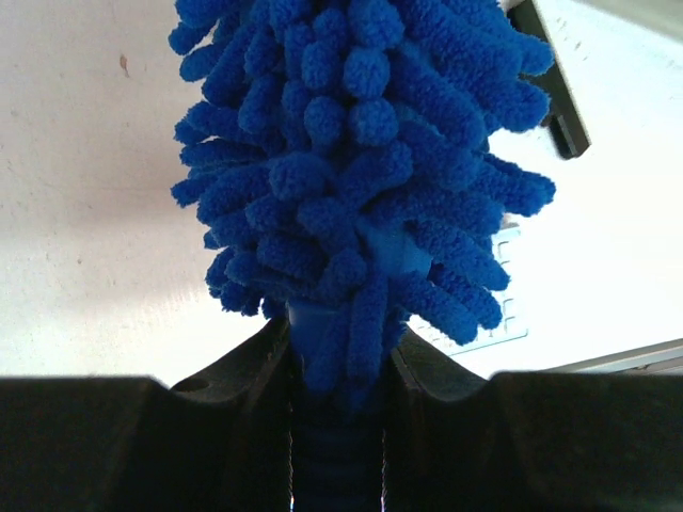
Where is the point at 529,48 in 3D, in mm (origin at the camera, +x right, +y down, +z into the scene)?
(37, -40, 81)

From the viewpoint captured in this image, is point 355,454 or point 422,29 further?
point 355,454

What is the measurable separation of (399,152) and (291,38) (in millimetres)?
30

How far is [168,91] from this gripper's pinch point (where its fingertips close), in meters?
0.161

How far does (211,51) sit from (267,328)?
0.071 m

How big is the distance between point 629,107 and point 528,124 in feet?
0.844

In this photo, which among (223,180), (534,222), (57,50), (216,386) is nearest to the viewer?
(216,386)

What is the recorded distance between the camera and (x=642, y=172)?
288mm

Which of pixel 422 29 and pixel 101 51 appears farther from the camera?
pixel 101 51

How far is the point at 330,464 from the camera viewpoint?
0.328 feet

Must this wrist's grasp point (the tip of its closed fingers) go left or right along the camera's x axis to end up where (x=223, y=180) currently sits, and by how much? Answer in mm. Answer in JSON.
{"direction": "left", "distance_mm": 25}

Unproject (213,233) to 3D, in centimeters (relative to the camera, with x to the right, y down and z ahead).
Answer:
(-2.9, -0.5, 9.6)

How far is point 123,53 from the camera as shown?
0.219m

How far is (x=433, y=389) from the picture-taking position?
0.231 ft

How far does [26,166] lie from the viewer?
222 millimetres

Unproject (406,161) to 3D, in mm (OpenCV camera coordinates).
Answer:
(12, -18, 79)

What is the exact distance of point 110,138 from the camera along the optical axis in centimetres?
22.6

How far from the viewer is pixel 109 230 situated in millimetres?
236

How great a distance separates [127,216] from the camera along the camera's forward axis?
0.775 ft

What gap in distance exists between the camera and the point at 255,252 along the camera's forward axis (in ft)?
0.319

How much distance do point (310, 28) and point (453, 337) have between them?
0.227 ft

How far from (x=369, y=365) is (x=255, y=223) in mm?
39

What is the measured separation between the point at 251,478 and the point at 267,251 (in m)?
0.044

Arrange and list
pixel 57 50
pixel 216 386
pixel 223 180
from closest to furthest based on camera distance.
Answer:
1. pixel 216 386
2. pixel 223 180
3. pixel 57 50

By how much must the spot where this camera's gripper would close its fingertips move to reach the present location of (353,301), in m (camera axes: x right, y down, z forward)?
(0.004, -0.008, -0.059)

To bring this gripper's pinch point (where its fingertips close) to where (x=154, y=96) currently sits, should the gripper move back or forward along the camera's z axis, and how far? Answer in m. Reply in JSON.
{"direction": "forward", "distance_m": 0.076}

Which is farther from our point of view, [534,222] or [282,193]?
[534,222]
